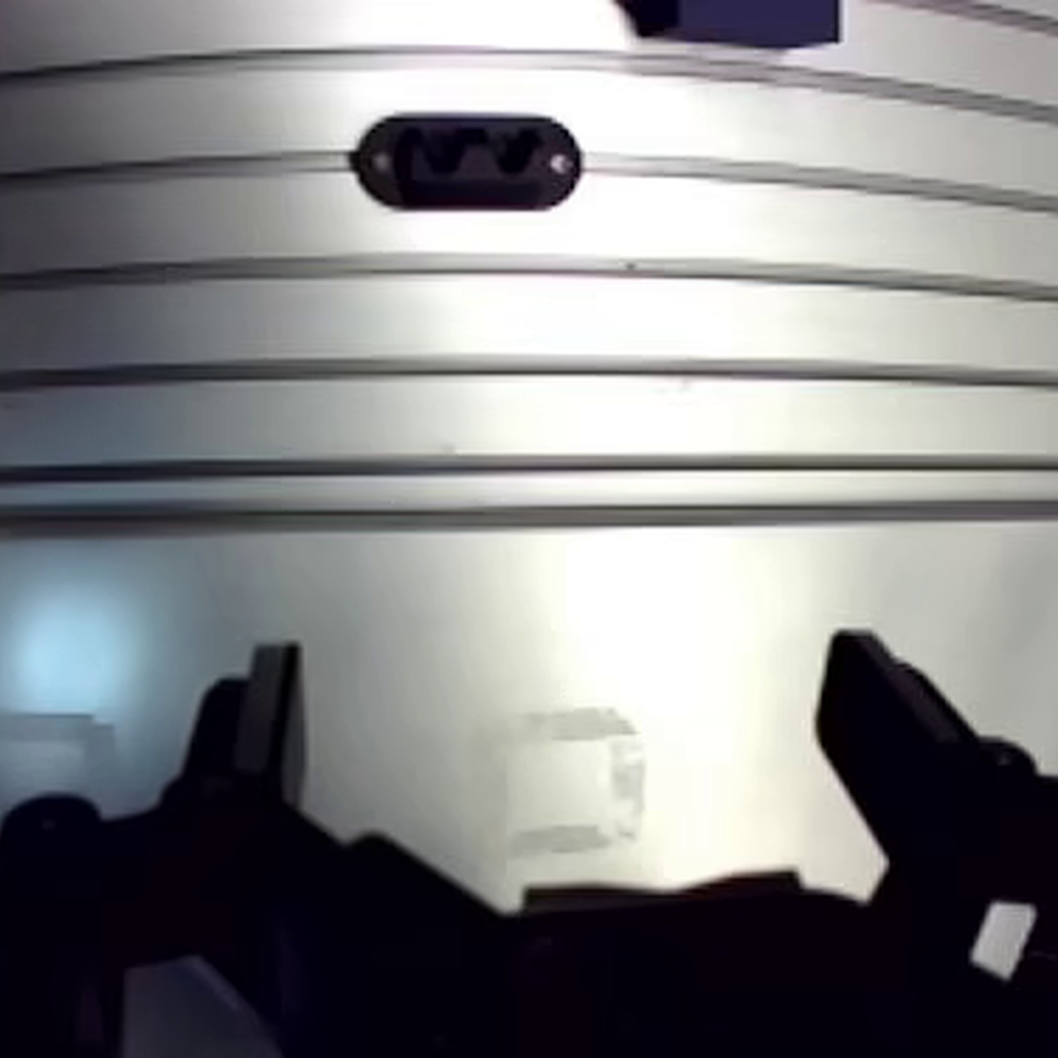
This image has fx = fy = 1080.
The holder at pixel 465,158 sits 0.463m from the camera.
A ruler laid along the holder at pixel 465,158 would read about 0.107m.
